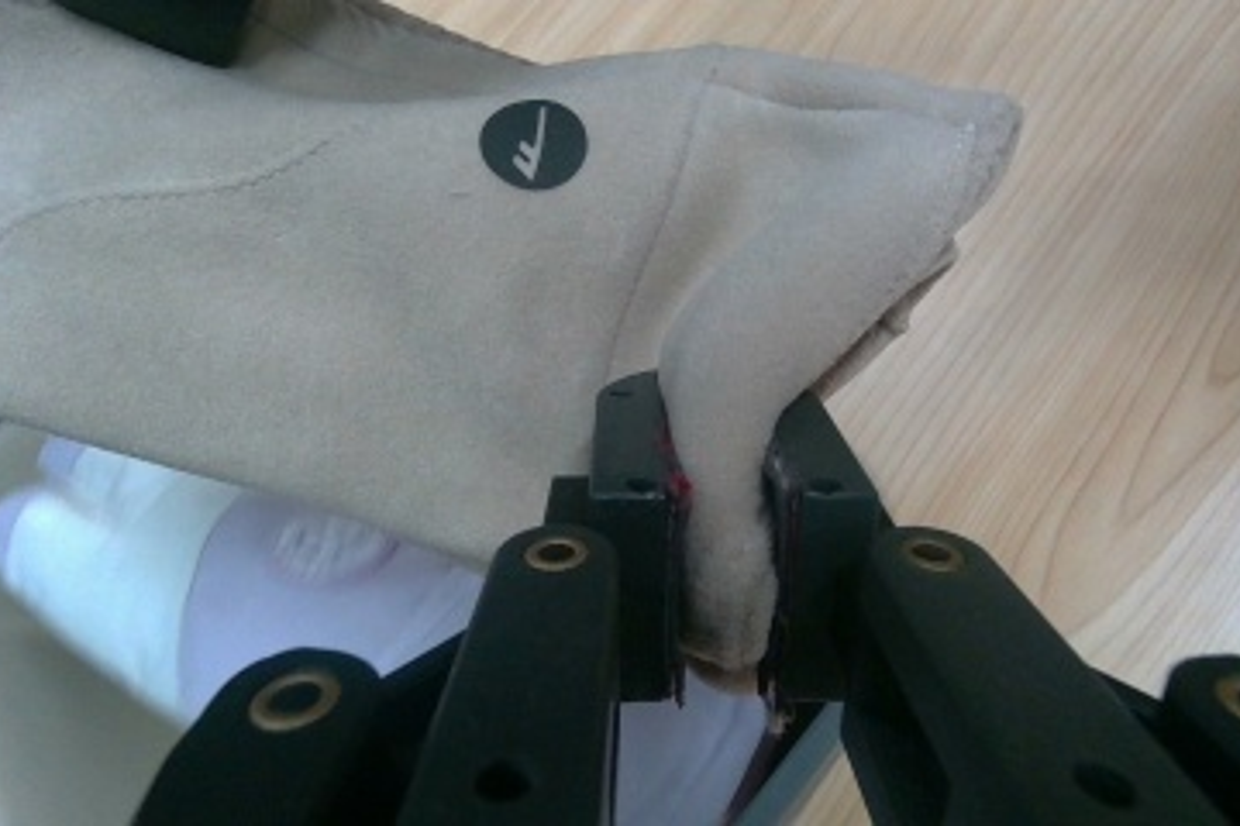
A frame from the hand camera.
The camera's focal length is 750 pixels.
### teleop here, will the small dark oval label at (532, 139) fit between the pads at 3 centimetres open? Reply YES or NO.
YES

### Camera distance of the small dark oval label at (532, 139)? Round it. Say it as you would aloud.
Eleven centimetres

### Tell me the distance from the viewpoint to the glove at (304, 270). Round it. Say it as you would aloud.
Ten centimetres

